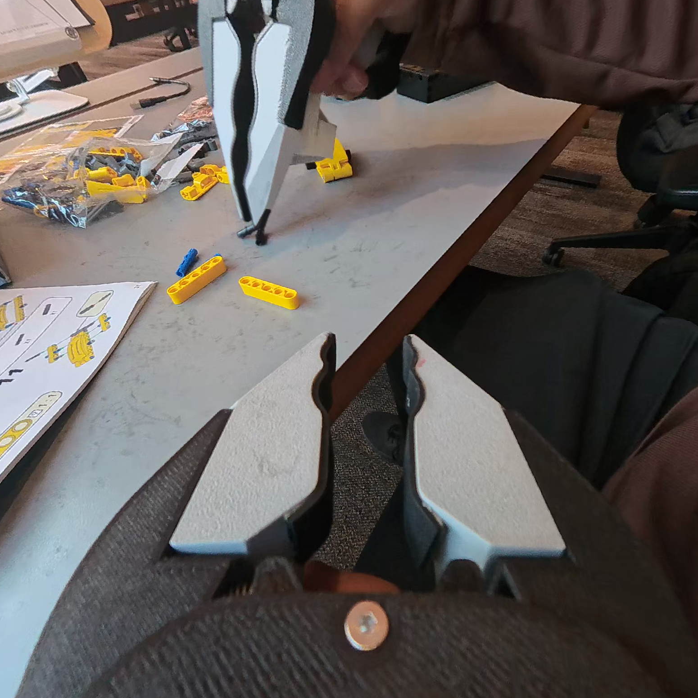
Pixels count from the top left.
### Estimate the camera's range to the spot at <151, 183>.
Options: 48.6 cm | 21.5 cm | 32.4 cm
32.4 cm

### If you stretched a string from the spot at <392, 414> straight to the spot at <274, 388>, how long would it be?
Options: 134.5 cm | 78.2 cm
78.2 cm

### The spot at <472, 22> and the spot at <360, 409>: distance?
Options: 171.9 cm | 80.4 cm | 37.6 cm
80.4 cm

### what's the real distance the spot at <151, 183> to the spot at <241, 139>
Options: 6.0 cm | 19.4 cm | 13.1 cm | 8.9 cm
13.1 cm

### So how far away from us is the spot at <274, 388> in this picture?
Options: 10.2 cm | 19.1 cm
10.2 cm

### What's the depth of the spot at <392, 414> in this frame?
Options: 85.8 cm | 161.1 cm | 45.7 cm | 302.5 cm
85.8 cm

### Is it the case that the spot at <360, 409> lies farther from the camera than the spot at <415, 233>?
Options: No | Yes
Yes

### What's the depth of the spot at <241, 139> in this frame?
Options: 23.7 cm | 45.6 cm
23.7 cm

